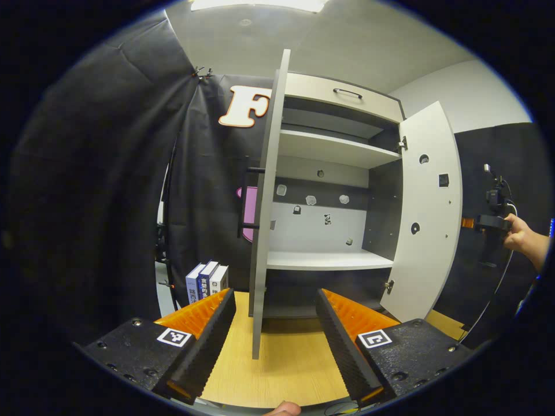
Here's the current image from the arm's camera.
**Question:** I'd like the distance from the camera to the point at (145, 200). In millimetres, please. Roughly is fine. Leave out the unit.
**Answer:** 587

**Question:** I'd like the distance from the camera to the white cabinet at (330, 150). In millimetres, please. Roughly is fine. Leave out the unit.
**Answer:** 632

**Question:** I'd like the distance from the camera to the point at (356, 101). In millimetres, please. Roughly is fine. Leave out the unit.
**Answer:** 513

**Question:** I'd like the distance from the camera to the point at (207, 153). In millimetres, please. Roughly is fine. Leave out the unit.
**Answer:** 778

